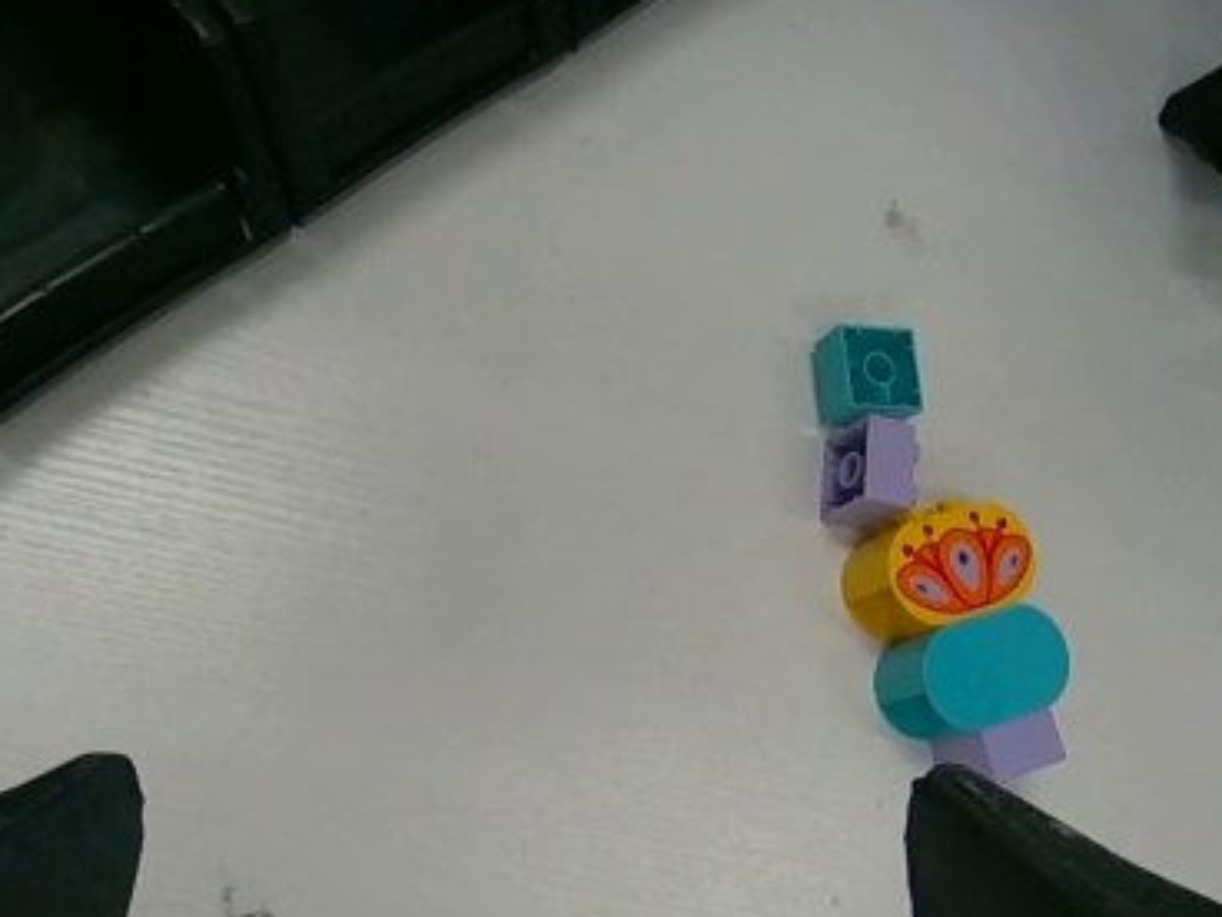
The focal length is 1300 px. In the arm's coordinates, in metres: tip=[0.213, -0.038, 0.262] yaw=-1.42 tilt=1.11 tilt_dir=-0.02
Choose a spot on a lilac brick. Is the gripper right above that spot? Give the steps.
Lilac brick: pixel (874, 460)
Going straight down, the gripper lands at: (253, 856)
Error right in the picture ≈ 0.198 m
Error up in the picture ≈ 0.138 m
Picture right, in the arm's axes = (cos(yaw), sin(yaw)) = (cos(-1.42), sin(-1.42)) = (0.150, -0.989)
Picture up, in the arm's axes = (-sin(yaw), cos(yaw)) = (0.989, 0.150)
Move = error right × picture right + error up × picture up = 0.198 × (0.150, -0.989) + 0.138 × (0.989, 0.150) = (0.166, -0.175) m
Target = tip + move = (0.213, -0.038) + (0.166, -0.175) = (0.379, -0.213) m
Length of the move = √(0.166² + (-0.175)²) = 0.241 m
Lined up (within 0.02 m)? 0.241 ≥ 0.02, so no
